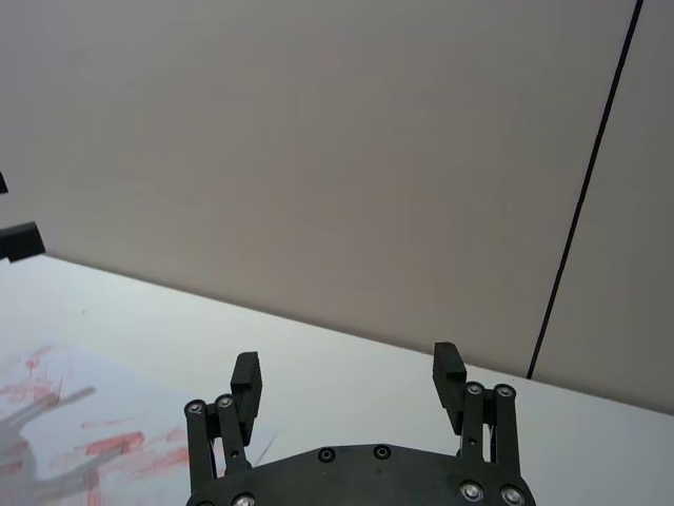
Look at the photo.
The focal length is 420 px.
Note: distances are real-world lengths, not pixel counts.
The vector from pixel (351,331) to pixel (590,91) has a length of 34.5 cm.
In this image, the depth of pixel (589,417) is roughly 38.6 cm.
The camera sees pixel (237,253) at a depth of 51.6 cm.
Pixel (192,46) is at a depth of 44.8 cm.
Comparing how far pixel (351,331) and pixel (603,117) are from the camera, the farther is pixel (351,331).
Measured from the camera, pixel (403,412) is 38.0 cm away.
